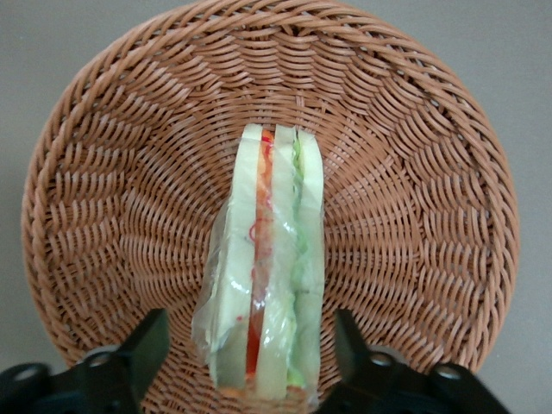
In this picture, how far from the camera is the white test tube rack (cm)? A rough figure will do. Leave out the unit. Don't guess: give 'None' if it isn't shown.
None
